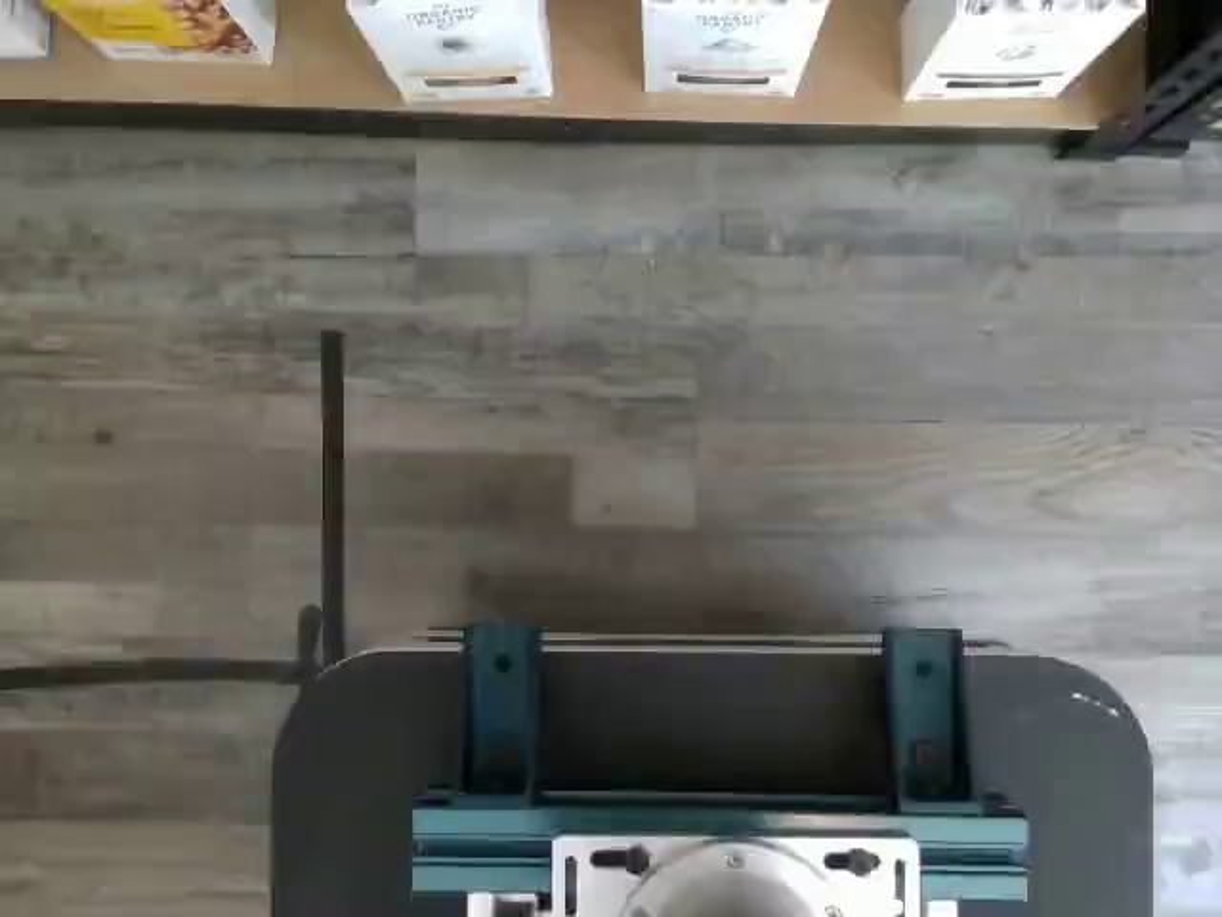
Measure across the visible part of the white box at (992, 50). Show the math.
Actual size ~ 14.8 cm
Edge pixels: (902, 50), (1102, 50)
Size in the image = 1102 - 902 = 200 px
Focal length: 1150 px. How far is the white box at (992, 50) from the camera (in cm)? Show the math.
Depth = focal length * actual size / size in the image = 1150 * 14.8 / 200 = 85.1 cm
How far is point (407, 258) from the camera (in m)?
0.999
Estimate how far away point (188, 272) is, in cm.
100.3
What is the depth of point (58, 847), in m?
1.006
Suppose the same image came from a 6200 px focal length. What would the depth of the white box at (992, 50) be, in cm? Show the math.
Depth = focal length * actual size / size in the image = 6200 * 14.8 / 200 = 458.8 cm
